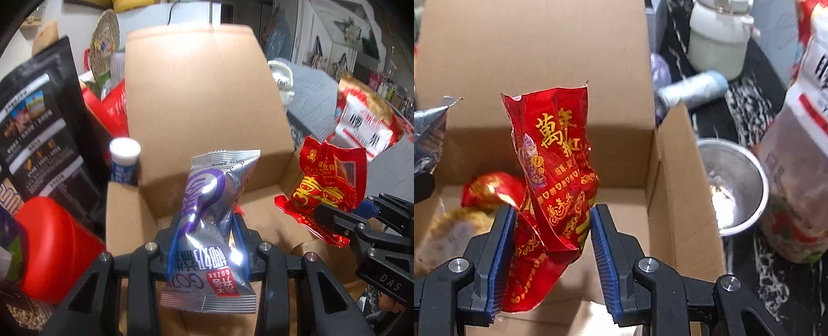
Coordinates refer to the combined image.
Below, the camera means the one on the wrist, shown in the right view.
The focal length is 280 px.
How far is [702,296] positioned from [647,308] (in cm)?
1.9

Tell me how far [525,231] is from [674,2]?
2.539 ft

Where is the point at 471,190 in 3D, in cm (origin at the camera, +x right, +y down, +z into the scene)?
(-13.8, 2.4, 23.4)

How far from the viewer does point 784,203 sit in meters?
0.206

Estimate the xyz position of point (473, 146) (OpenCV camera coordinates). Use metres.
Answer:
(-0.136, -0.019, 0.232)

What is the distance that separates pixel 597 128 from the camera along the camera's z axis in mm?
223

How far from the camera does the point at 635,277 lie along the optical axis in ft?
0.274

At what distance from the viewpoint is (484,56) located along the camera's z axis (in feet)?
0.691

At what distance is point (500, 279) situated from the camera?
0.081 metres

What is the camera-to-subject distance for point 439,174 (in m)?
0.259

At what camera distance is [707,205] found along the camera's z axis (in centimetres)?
14.1

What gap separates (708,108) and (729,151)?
0.137 m

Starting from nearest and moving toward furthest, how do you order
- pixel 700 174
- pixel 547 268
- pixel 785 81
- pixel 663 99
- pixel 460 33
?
pixel 547 268, pixel 700 174, pixel 460 33, pixel 663 99, pixel 785 81

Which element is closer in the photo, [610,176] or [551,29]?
[551,29]

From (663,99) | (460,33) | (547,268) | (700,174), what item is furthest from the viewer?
(663,99)

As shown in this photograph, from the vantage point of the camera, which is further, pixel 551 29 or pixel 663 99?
pixel 663 99

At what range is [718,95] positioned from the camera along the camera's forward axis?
376mm

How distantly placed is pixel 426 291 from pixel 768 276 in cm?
27.2

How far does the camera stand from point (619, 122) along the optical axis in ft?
0.728

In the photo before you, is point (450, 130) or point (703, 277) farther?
point (450, 130)

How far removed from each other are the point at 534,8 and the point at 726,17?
27.0 cm

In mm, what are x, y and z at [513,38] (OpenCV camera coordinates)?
(-90, -113, 210)

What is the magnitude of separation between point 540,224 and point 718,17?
1.214 feet
